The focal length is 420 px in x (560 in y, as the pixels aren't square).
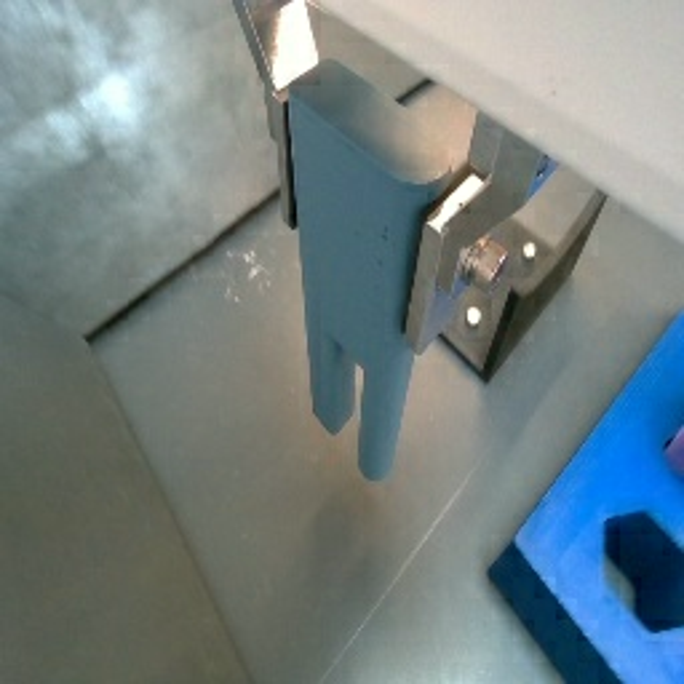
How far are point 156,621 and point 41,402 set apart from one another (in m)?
0.127

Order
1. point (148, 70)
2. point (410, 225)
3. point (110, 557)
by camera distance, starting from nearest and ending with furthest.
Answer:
point (410, 225) → point (110, 557) → point (148, 70)

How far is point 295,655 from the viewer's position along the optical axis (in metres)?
0.231

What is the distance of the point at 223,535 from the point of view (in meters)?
0.260

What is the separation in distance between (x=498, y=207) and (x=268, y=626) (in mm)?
215

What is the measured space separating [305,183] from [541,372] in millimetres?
240

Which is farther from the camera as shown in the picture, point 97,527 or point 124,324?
point 124,324

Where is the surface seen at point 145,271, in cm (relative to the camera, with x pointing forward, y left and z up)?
(34.0, 15.4, 4.5)

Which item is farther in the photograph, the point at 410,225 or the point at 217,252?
the point at 217,252

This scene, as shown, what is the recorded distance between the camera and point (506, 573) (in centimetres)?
22.6

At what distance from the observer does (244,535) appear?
26.0 centimetres

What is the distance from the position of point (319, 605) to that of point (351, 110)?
20.5 cm

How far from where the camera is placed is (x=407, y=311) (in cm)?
13.8

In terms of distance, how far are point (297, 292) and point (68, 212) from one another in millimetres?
180

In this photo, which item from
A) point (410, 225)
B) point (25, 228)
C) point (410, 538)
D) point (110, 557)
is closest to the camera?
point (410, 225)

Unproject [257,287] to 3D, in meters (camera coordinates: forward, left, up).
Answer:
(0.350, 0.064, 0.036)

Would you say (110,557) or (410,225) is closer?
(410,225)

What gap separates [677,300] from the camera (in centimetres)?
33.0

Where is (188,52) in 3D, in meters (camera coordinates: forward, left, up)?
(0.352, 0.123, 0.186)

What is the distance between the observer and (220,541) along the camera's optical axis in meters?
0.259

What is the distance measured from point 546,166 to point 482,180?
0.014 metres

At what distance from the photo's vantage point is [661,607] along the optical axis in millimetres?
212

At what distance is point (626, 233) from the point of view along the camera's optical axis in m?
0.365
